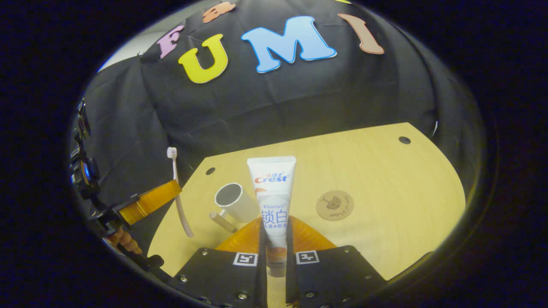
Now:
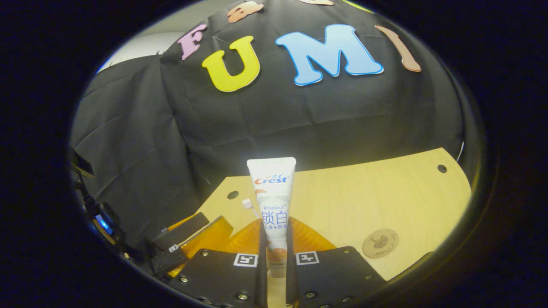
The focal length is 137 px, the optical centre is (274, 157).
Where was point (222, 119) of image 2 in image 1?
[196, 108]
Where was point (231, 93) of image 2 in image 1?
[204, 84]
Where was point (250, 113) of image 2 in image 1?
[222, 99]
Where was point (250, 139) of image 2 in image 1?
[223, 125]
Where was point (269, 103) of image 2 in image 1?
[239, 88]
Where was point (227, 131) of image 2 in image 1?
[201, 119]
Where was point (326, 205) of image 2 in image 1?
hidden
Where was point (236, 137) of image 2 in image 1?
[210, 124]
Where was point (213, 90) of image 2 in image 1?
[188, 82]
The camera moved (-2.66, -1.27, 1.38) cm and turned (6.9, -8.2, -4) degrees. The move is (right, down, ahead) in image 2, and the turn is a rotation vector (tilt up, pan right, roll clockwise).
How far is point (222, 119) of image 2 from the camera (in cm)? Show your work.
In image 1: (196, 108)
Lens distortion: too large to triangulate
Estimated depth: about 62.3 cm
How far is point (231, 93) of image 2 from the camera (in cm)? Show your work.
In image 1: (204, 84)
Lens distortion: too large to triangulate
Estimated depth: about 54.5 cm
